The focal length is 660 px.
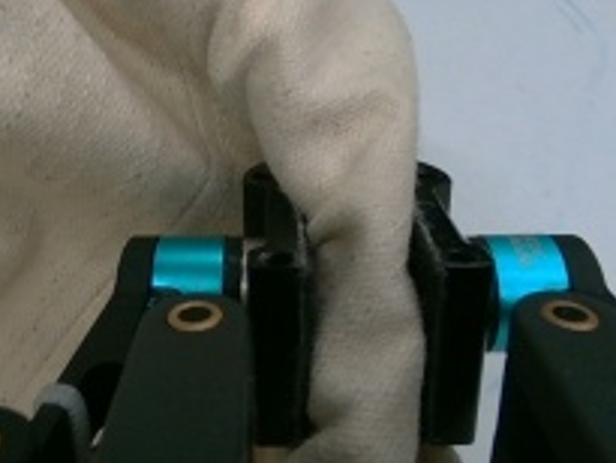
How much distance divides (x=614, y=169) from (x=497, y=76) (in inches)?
1.93

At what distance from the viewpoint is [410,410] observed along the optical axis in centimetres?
8.7

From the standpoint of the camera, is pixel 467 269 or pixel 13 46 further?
pixel 13 46

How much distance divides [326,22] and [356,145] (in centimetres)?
2.2

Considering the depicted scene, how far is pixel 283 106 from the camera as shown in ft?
0.301

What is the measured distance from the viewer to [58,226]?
5.60 inches

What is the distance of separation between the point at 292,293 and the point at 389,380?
0.055 ft

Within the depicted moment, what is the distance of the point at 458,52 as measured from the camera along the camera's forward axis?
22.7 cm

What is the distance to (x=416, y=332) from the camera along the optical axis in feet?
0.286

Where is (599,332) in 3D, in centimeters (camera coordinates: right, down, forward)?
(3.0, 1.0, 7.1)

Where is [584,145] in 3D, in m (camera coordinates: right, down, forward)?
(0.084, -0.026, 0.201)

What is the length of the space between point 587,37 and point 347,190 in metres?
0.179

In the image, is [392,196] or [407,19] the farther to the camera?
[407,19]

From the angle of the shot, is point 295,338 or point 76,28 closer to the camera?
point 295,338

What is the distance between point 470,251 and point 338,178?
0.020 m

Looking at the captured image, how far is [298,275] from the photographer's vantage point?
3.27 inches

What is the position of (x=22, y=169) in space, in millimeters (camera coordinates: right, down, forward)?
(-57, -12, 128)

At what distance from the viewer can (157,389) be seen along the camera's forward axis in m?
0.061

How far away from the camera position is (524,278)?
8.4 centimetres

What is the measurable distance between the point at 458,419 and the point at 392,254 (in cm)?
2.3

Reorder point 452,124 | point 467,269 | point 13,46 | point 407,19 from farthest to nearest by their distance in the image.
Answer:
1. point 407,19
2. point 452,124
3. point 13,46
4. point 467,269

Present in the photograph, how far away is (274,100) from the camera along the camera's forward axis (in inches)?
3.64

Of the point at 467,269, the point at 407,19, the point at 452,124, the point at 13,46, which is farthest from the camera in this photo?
the point at 407,19
